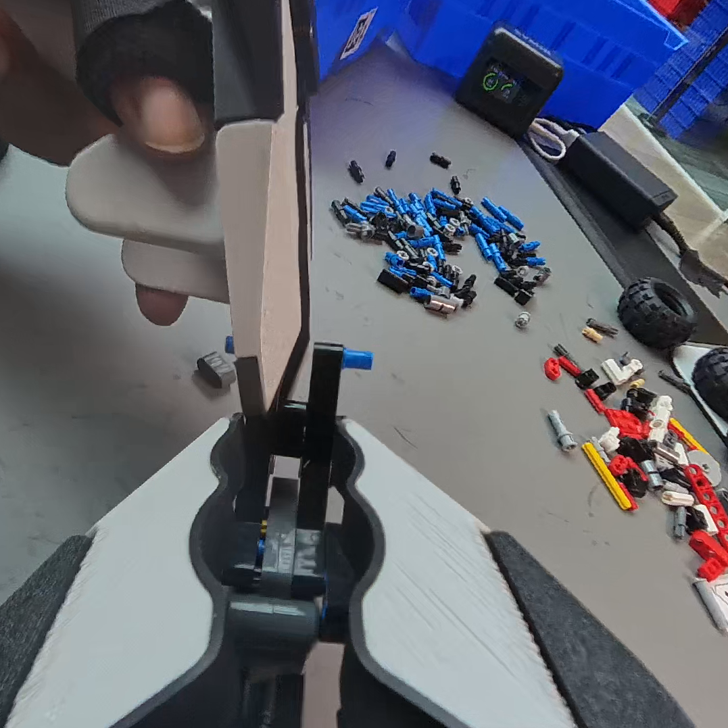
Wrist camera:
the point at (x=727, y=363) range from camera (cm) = 40.0
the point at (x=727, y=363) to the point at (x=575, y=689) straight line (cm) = 39.5
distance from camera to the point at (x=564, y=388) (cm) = 34.2
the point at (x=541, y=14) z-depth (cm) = 60.1
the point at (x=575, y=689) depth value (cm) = 6.5
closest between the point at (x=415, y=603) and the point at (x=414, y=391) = point at (x=415, y=603)
